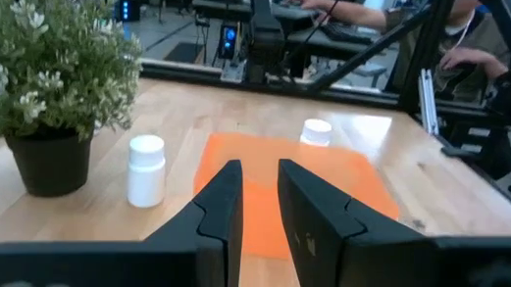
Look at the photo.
Query: Which side should the gripper move toward to increase its distance from the bottle at (145, 166)?
Result: right
Query: Does moving the gripper forward 41 centimetres result in the fingertips stopping short of the bottle at (145, 166)? Answer yes or no.
Result: no
Query: To reach the bottle at (145, 166), does the potted plant at (32, 77) need to go left or right, judging by the image?
Result: right
Query: Picture the gripper moving 20 centimetres forward the way it points: would its fingertips end up past the potted plant at (32, 77)? Answer yes or no.
Result: yes
Query: is the bottle at (145, 166) down or up from the potted plant at (32, 77) in the frame
Result: down
